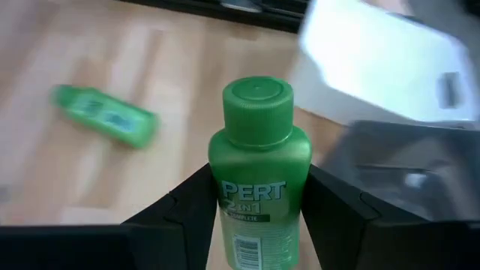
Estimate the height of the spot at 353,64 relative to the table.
6.7 cm.
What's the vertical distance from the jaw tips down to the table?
13.7 cm.
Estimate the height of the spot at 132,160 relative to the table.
0.0 cm.
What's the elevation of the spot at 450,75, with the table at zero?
6.6 cm.
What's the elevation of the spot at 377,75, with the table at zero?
6.0 cm.
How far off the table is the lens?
23.7 cm.
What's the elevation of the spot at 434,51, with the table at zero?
7.3 cm.
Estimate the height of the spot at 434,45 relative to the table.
7.7 cm.
